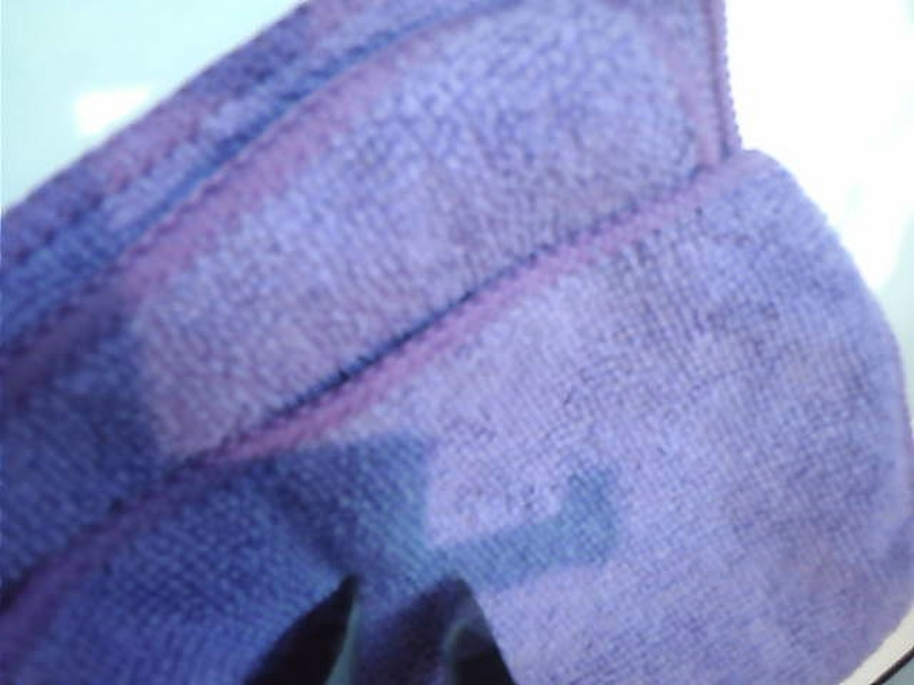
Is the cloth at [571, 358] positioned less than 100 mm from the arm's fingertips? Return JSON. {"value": true}
